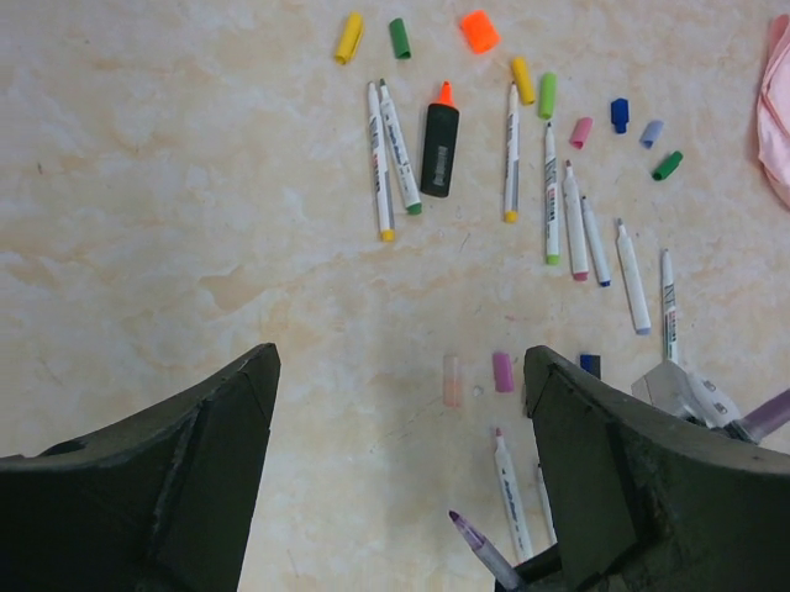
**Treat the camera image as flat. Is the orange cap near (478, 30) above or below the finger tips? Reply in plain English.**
In the camera image, the orange cap near (478, 30) is above the finger tips.

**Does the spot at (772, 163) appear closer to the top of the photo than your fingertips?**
Yes.

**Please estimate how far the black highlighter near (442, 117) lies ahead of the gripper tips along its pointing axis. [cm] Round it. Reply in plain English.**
Along the gripper's pointing direction, the black highlighter near (442, 117) lies ahead of the fingertips by 28 centimeters.

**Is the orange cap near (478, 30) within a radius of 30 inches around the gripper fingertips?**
yes

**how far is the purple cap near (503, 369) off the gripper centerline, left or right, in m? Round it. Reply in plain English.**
To be in line with the purple cap near (503, 369), the fingertips should slide 0.08 meters right.

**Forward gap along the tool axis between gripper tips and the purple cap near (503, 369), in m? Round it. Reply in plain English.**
Ignoring sideways offset, the purple cap near (503, 369) is ahead of the fingertips along the tool axis by 0.12 meters.

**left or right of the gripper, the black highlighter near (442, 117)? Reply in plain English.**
To bring the tool in line with the black highlighter near (442, 117), nudge it right.

